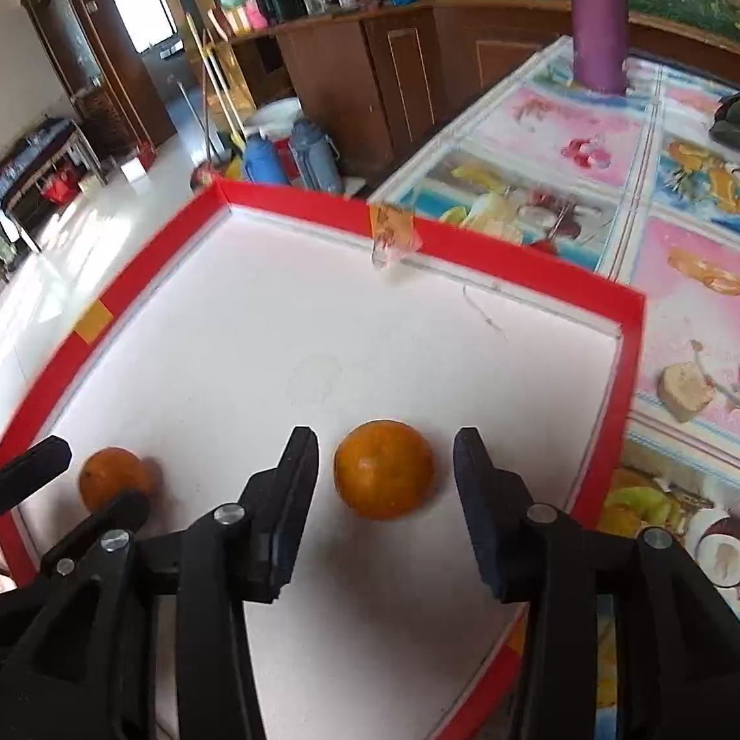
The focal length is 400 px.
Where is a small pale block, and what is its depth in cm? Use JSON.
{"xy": [684, 391], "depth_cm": 13.2}
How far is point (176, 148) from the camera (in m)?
2.617
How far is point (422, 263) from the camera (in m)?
0.197
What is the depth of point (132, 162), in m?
2.439
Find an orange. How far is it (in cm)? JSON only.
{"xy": [384, 461], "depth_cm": 11.6}
